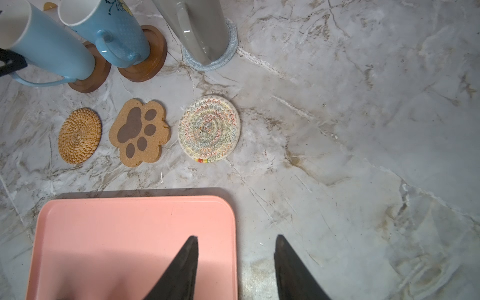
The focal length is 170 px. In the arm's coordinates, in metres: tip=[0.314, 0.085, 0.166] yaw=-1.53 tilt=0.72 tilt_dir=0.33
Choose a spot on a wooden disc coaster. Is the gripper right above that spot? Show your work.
Wooden disc coaster: at (90, 77)
Going straight down, the gripper lands at: (262, 211)
Gap right in the image ~ -0.343 m
Gap up in the image ~ 0.232 m
Image right, in the arm's axes = (cos(yaw), sin(yaw)) = (cos(-1.53), sin(-1.53)) = (0.041, -0.999)
Image up, in the arm's axes = (-sin(yaw), cos(yaw)) = (0.999, 0.041)
Move = gap right * image right + gap up * image up = -0.343 * (0.041, -0.999) + 0.232 * (0.999, 0.041) = (0.218, 0.352) m
Target = tip + move = (0.314, 0.085) + (0.218, 0.352) = (0.532, 0.437) m
Distance to move = sqrt(0.218**2 + 0.352**2) = 0.414 m
Lined up (within 0.02 m)? 0.414 >= 0.02, so no
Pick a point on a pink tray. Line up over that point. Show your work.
Pink tray: at (104, 220)
Going straight down, the gripper lands at: (262, 211)
Gap right in the image ~ -0.274 m
Gap up in the image ~ -0.025 m
Image right, in the arm's axes = (cos(yaw), sin(yaw)) = (cos(-1.53), sin(-1.53)) = (0.041, -0.999)
Image up, in the arm's axes = (-sin(yaw), cos(yaw)) = (0.999, 0.041)
Move = gap right * image right + gap up * image up = -0.274 * (0.041, -0.999) + (-0.025) * (0.999, 0.041) = (-0.036, 0.273) m
Target = tip + move = (0.314, 0.085) + (-0.036, 0.273) = (0.278, 0.358) m
Distance to move = sqrt((-0.036)**2 + 0.273**2) = 0.275 m
Lined up before the move (within 0.02 m)? 0.275 >= 0.02, so no
